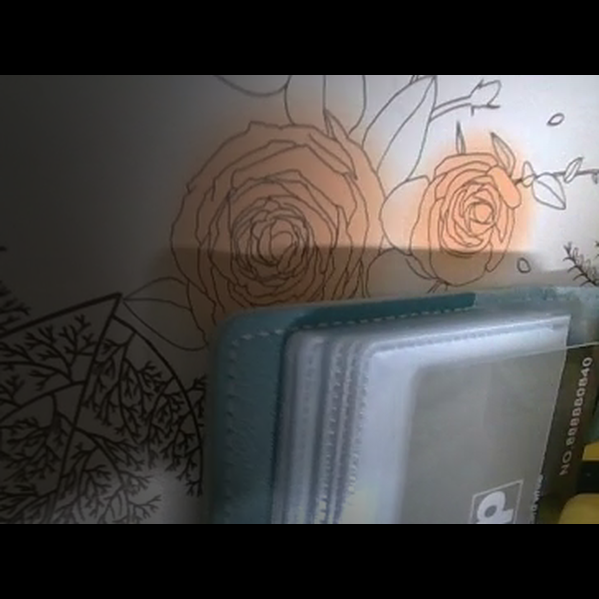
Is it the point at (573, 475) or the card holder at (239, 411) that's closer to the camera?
the card holder at (239, 411)
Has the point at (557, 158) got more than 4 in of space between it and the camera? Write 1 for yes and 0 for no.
1
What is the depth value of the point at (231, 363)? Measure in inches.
about 4 in
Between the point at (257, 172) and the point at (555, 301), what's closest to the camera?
the point at (257, 172)
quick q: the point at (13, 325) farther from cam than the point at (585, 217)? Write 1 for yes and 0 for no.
0
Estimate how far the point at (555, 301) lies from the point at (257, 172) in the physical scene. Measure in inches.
about 3 in
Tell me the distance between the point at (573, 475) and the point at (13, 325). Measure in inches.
about 5 in
